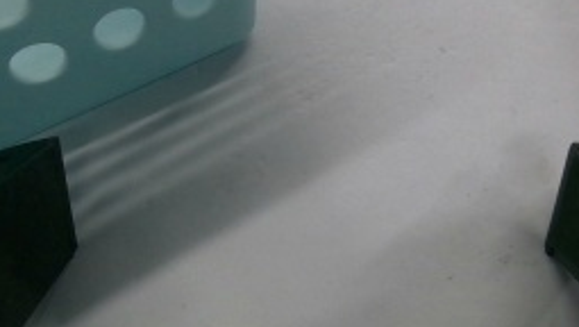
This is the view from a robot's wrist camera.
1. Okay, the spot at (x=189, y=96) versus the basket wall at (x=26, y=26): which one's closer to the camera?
That's the basket wall at (x=26, y=26).
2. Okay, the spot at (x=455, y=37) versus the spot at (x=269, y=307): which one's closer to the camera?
That's the spot at (x=269, y=307).
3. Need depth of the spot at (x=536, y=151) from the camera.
I'd estimate 0.106 meters.
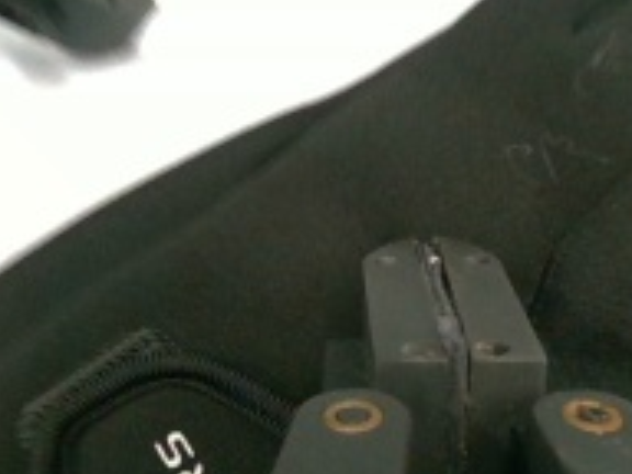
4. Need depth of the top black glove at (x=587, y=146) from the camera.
I'd estimate 0.142 meters.
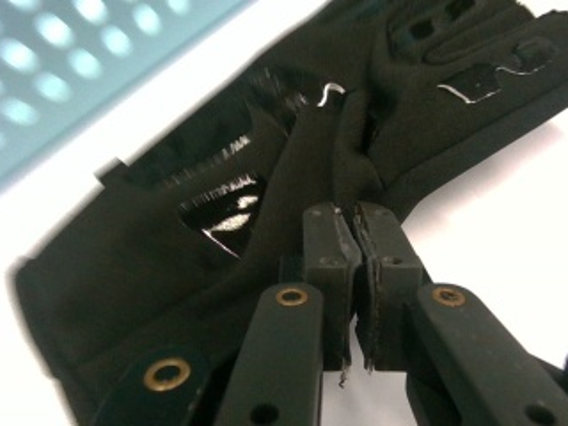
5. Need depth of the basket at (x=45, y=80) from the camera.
I'd estimate 0.151 meters.
